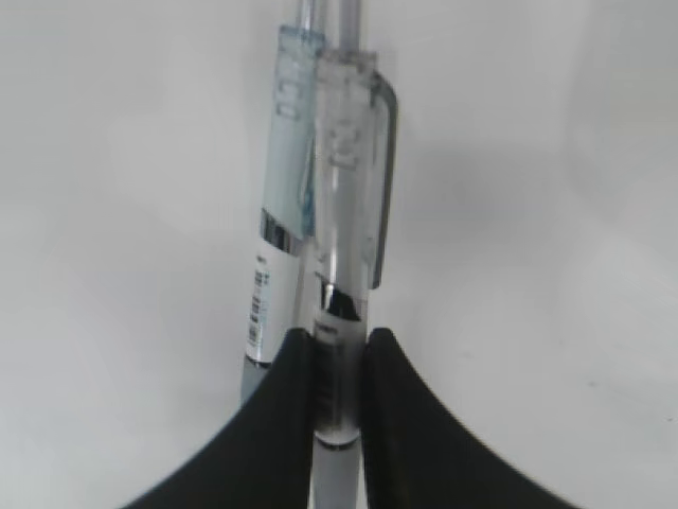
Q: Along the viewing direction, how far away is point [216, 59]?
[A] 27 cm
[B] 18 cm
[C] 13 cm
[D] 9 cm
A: C
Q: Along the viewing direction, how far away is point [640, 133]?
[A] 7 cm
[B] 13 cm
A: B
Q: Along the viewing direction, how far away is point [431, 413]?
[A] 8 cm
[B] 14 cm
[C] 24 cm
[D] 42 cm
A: A
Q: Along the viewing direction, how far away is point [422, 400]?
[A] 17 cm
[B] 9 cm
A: B
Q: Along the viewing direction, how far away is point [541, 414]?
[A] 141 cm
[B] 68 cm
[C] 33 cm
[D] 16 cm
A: D
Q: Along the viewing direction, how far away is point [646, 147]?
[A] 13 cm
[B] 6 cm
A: A
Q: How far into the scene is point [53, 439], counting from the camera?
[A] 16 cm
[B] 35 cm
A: A
